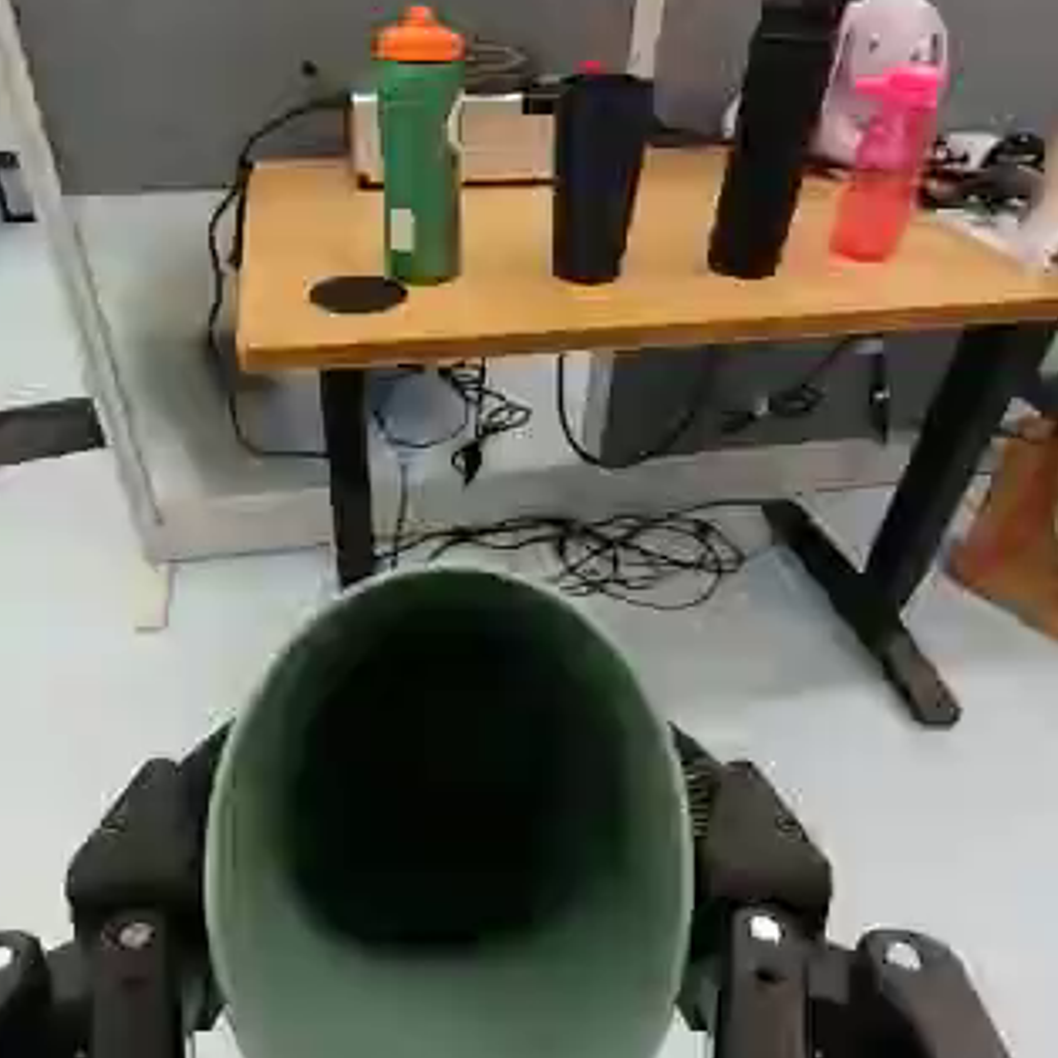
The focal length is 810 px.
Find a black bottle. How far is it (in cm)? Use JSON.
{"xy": [803, 8], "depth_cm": 66.1}
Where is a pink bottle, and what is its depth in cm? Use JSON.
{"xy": [877, 207], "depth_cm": 82.5}
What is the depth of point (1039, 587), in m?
1.435
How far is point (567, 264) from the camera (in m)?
0.792
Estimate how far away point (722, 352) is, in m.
1.480
